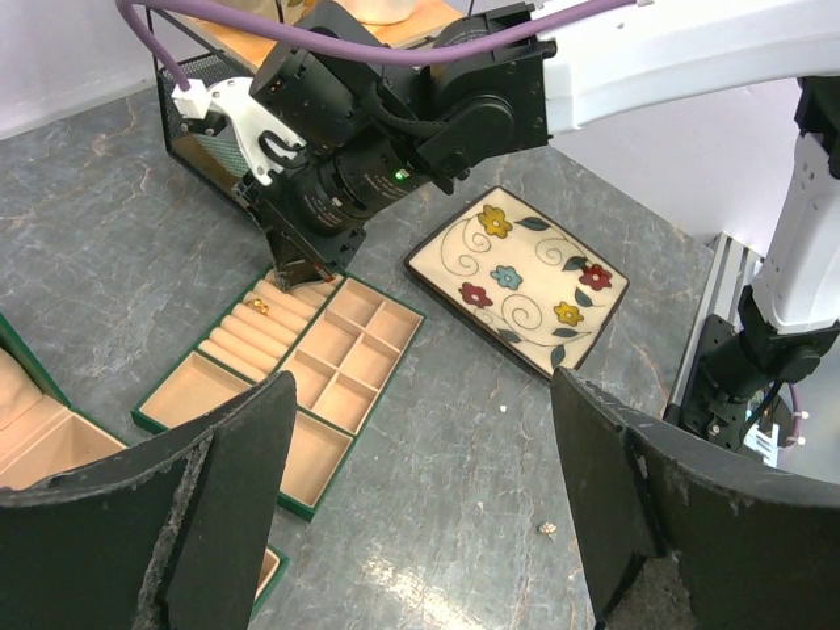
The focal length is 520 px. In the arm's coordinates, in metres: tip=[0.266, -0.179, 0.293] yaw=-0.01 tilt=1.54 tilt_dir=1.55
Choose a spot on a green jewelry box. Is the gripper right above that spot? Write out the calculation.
Green jewelry box: at (339, 334)
Spot straight below the gripper: (327, 577)
Offset right in the image ~ -0.014 m (as if seen from straight overhead; perspective puts the point's pixel right of the landing spot)
Offset up in the image ~ 0.206 m
Image right, in the arm's axes = (cos(yaw), sin(yaw)) = (cos(-0.01), sin(-0.01)) = (1.000, -0.010)
Image up, in the arm's axes = (-sin(yaw), cos(yaw)) = (0.010, 1.000)
Move = offset right * image right + offset up * image up = -0.014 * (1.000, -0.010) + 0.206 * (0.010, 1.000) = (-0.012, 0.206) m
Target = tip + move = (0.266, -0.179) + (-0.012, 0.206) = (0.254, 0.027) m
Length of the move = sqrt((-0.012)**2 + 0.206**2) = 0.206 m
Lined up (within 0.02 m)? 0.206 >= 0.02, so no
